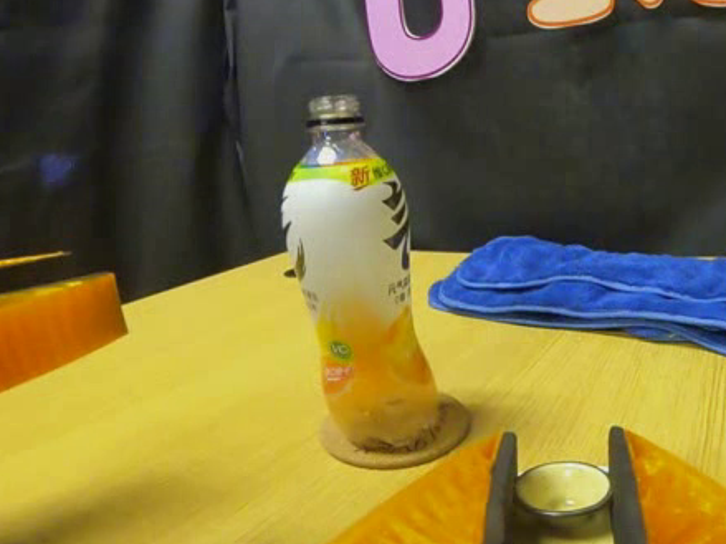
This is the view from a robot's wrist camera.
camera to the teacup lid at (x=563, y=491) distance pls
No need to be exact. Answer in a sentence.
The distance between the lens and the teacup lid at (x=563, y=491) is 12 centimeters.
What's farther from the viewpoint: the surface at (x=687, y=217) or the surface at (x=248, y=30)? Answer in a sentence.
Between the surface at (x=687, y=217) and the surface at (x=248, y=30), the object deeper in the scene is the surface at (x=248, y=30).
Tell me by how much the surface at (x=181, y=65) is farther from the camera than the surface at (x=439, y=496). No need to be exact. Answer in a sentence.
Measured from the camera, the surface at (x=181, y=65) sits behind the surface at (x=439, y=496) by 103 centimeters.
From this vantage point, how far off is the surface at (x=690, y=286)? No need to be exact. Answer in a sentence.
In this image, the depth of the surface at (x=690, y=286) is roughly 36 centimeters.
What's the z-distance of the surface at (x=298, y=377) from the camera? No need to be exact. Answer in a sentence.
Seen from the camera, the surface at (x=298, y=377) lies at a depth of 41 centimeters.
